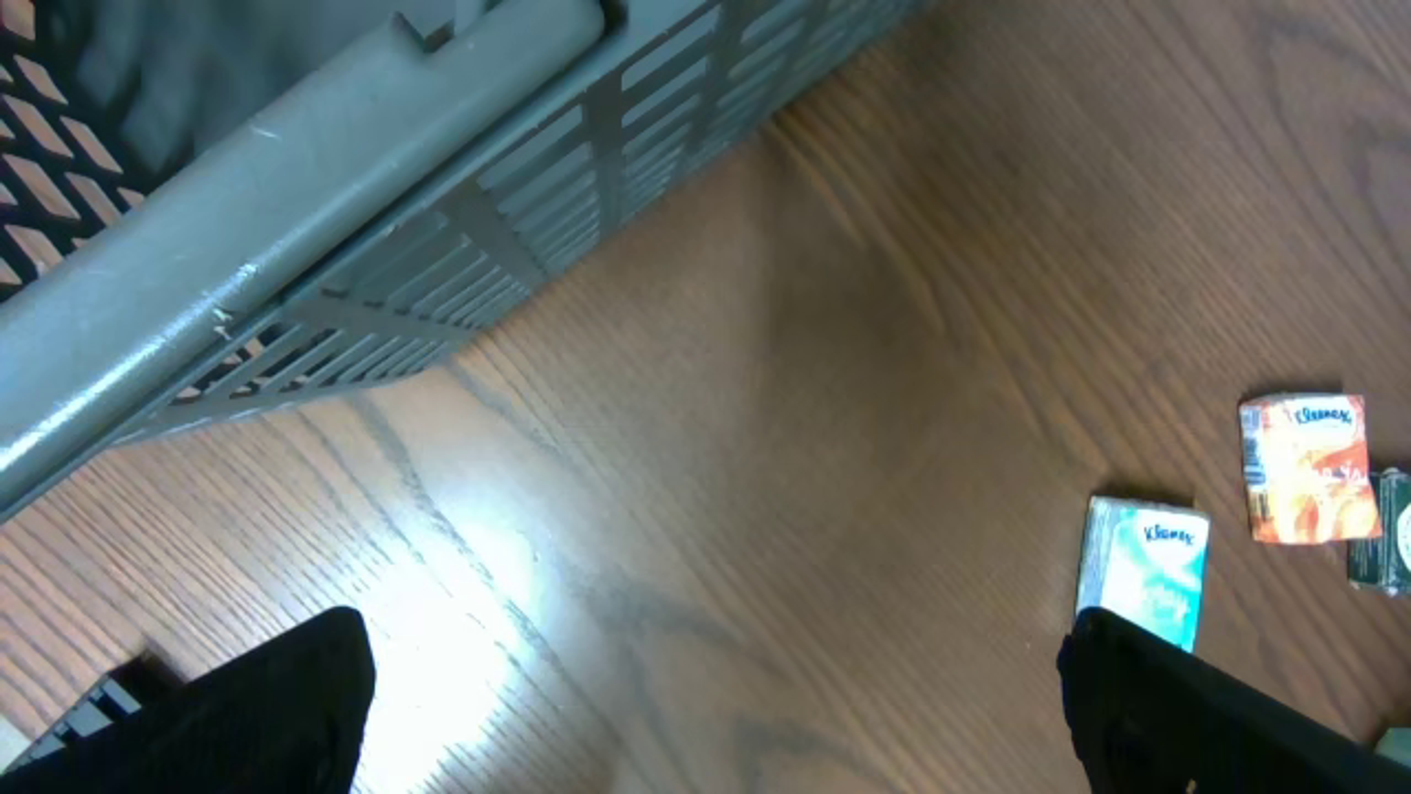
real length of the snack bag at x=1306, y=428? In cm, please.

7.4 centimeters.

